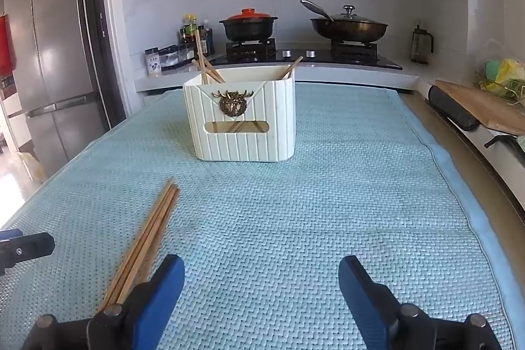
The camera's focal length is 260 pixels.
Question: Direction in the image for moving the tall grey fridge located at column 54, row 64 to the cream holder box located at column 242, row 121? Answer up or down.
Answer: down

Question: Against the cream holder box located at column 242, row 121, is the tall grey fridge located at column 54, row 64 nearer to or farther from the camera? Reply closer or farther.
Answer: farther

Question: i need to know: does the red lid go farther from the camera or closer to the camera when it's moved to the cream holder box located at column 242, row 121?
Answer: closer

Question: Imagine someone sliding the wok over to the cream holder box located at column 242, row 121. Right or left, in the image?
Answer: left

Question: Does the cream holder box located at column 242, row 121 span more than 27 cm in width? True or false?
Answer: False.

